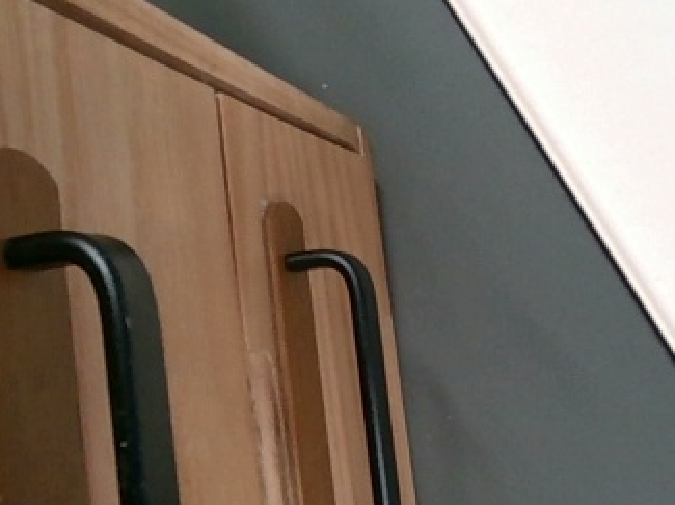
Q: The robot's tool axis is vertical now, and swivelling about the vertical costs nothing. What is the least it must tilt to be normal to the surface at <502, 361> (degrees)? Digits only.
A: 0
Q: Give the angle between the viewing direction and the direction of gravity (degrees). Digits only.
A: 22
